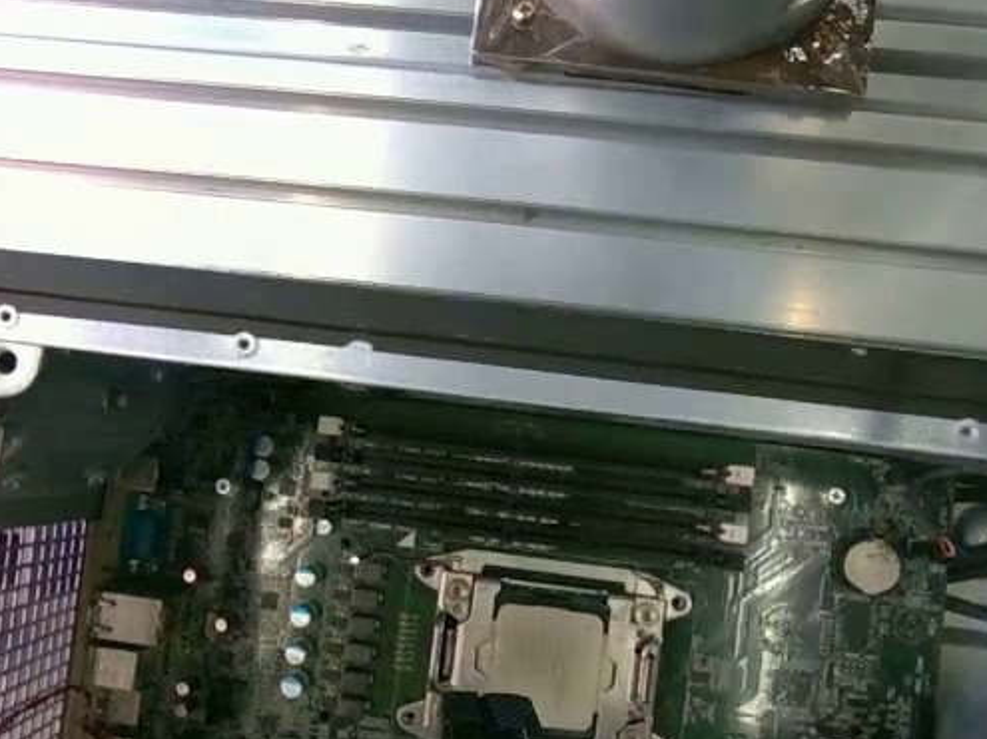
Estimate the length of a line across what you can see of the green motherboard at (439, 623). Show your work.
Real size ≈ 30.8 cm
Edges: (96, 611), (937, 641)
Size in the image = √((937 - 96)² + (641 - 611)²) = 842 px
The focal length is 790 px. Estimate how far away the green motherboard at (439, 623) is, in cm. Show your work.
Depth = focal length × real size / size in the image = 790 × 30.8 / 842 = 28.9 cm
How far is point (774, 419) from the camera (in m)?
0.151
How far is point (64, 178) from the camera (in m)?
0.338
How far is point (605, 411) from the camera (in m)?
0.153
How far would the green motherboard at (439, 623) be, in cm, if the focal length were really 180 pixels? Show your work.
Depth = focal length × real size / size in the image = 180 × 30.8 / 842 = 6.6 cm
